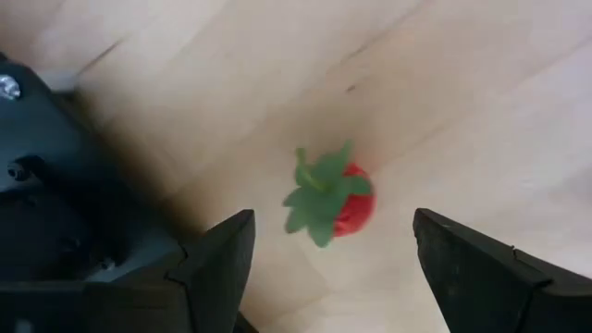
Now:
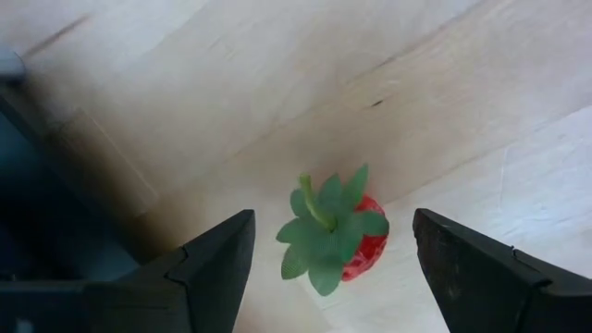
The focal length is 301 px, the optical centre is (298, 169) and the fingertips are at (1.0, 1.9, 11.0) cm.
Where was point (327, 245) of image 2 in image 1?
[322, 205]
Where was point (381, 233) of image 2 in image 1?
[366, 192]
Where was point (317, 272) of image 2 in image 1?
[314, 228]
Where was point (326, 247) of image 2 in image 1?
[321, 207]
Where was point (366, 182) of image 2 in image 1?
[352, 154]
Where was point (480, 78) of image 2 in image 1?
[436, 60]
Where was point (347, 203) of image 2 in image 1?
[337, 171]
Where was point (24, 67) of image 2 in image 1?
[76, 84]
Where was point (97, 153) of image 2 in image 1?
[132, 148]
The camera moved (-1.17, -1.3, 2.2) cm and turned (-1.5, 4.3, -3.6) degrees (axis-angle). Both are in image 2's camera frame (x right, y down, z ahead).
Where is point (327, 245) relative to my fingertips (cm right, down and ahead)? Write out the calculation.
Match in image 1: (322, 205)
Lens distortion: small
With the camera's turn undone = (322, 205) rotated by (1.5, -4.3, 3.6) degrees = (297, 198)
Disparity in y = 198 - 245 = -47 px
Pixels from centre = 198 - 169 = 29 px
Depth = (focal length * move down - pixels from centre * move ahead) / disparity = (301 * (-1.3) - 29 * 2.2) / (-47) = (-391.3 - 63.8) / (-47) = -455.1 / (-47) = 9.7 cm
Right of the camera = (x - centre x) * depth / focal length = (327 - 298) * 9.7 / 301 = 0.9 cm
Down from the camera = (y - centre y) * depth / focal length = (245 - 169) * 9.7 / 301 = 2.4 cm
Offset = (right, down, depth) - fingertips = (0.9, 2.4, 9.7) - (1.0, 1.9, 11.0) = (-0.1, 0.5, -1.3) cm
Would closing now pinch that exact spot? yes
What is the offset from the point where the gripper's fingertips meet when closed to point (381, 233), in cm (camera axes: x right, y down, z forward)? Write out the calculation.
Match in image 1: (366, 192)
Lens distortion: small
With the camera's turn undone = (366, 192) rotated by (1.5, -4.3, 3.6) degrees = (341, 187)
Disparity in y = 187 - 233 = -46 px
Pixels from centre = 187 - 169 = 18 px
Depth = (focal length * move down - pixels from centre * move ahead) / disparity = (301 * (-1.3) - 18 * 2.2) / (-46) = (-391.3 - 39.6) / (-46) = -430.9 / (-46) = 9.4 cm
Right of the camera = (x - centre x) * depth / focal length = (381 - 298) * 9.4 / 301 = 2.6 cm
Down from the camera = (y - centre y) * depth / focal length = (233 - 169) * 9.4 / 301 = 2.0 cm
Offset = (right, down, depth) - fingertips = (2.6, 2.0, 9.4) - (1.0, 1.9, 11.0) = (1.6, 0.1, -1.6) cm
Would closing now pinch that exact spot? yes
